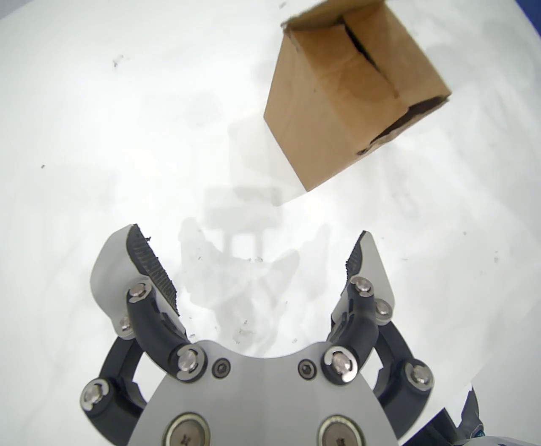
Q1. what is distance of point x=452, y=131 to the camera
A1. 209 mm.

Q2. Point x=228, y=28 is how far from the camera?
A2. 186 mm.

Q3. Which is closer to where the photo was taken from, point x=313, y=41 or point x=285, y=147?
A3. Point x=313, y=41.

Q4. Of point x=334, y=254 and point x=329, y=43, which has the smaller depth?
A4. Point x=329, y=43.

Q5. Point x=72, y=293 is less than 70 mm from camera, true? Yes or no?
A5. No.

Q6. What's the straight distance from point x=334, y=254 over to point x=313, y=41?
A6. 152 mm.

